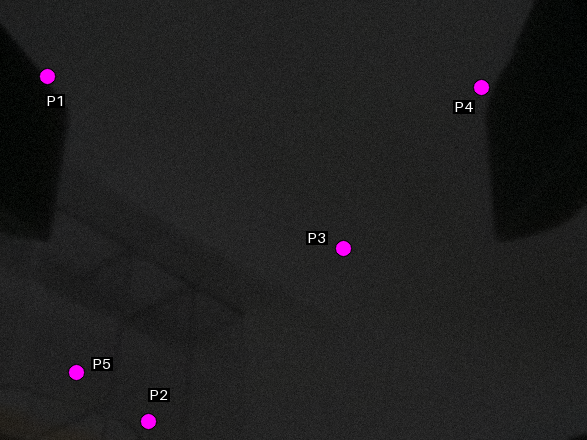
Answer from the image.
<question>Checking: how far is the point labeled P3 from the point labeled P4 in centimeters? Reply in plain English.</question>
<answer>Somewhere around 11.0 cm.</answer>
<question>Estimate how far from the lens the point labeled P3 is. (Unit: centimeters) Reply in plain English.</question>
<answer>Roughly 31.3 cm.</answer>
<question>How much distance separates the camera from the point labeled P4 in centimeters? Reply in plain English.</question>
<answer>Maybe 23.8 cm.</answer>
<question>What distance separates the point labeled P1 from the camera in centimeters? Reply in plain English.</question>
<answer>The camera is 23.4 cm from the point labeled P1.</answer>
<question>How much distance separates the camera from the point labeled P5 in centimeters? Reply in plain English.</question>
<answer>The camera is 24.9 cm from the point labeled P5.</answer>
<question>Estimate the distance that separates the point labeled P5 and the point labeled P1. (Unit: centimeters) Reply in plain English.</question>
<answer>About 11.3 cm, straight-line.</answer>
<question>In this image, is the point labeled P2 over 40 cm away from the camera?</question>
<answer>no</answer>
